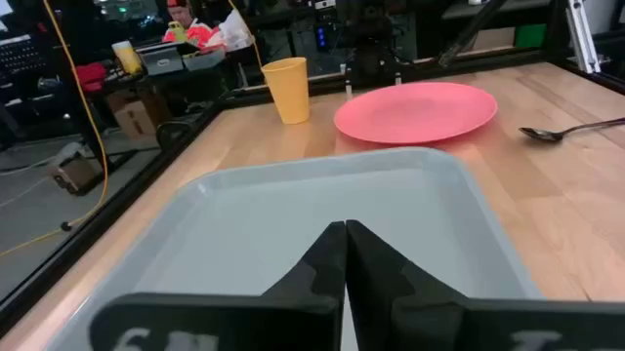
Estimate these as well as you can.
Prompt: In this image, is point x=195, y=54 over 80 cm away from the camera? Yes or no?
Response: Yes.

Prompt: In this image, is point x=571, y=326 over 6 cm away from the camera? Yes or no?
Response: No.

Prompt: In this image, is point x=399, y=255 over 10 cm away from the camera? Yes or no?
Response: No.

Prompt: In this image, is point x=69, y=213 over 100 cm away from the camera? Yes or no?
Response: Yes.

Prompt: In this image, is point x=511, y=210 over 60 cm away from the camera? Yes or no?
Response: No.

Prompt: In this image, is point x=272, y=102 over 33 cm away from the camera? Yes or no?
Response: Yes.

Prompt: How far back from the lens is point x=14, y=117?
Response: ~318.3 cm.

